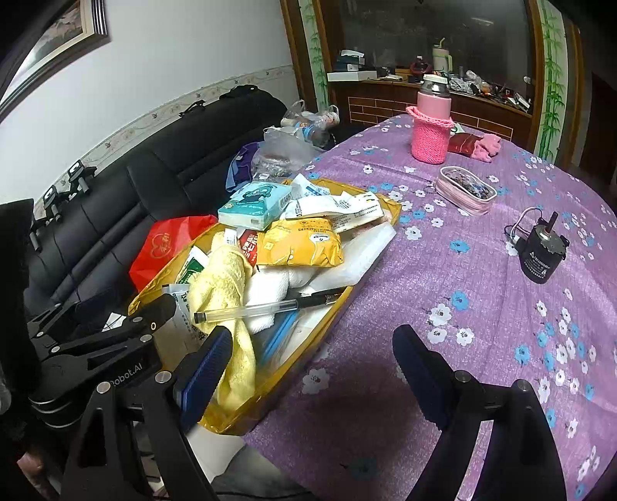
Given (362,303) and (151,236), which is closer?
(362,303)

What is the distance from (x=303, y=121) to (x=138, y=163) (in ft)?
2.813

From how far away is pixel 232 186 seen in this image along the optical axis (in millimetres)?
1073

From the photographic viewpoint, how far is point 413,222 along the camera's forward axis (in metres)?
0.304

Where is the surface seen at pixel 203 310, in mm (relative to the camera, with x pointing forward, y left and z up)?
(164, 83, -35)

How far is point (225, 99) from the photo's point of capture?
106.1 centimetres

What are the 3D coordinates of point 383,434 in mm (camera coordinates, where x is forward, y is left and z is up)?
(145, -56, -133)

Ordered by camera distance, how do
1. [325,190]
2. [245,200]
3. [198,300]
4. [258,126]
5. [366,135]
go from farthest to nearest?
1. [258,126]
2. [366,135]
3. [325,190]
4. [245,200]
5. [198,300]

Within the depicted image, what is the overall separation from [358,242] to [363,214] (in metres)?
0.047

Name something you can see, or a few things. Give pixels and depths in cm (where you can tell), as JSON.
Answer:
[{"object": "purple flowered cloth", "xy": [482, 308], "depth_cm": 20.3}, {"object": "pink knitted bottle sleeve", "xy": [430, 131], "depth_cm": 36.0}, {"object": "pink pencil case", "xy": [465, 193], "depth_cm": 29.0}, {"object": "black motor", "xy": [538, 251]}, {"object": "tray", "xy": [332, 320]}]

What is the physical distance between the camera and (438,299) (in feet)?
0.730

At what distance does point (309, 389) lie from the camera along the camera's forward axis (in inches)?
7.12

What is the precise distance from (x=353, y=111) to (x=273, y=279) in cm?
143.6

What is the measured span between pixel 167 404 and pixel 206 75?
1.600m

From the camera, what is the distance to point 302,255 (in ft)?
0.639

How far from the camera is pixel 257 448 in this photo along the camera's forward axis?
15.1cm

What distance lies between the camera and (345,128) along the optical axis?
4.098 ft

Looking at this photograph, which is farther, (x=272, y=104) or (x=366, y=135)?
(x=272, y=104)
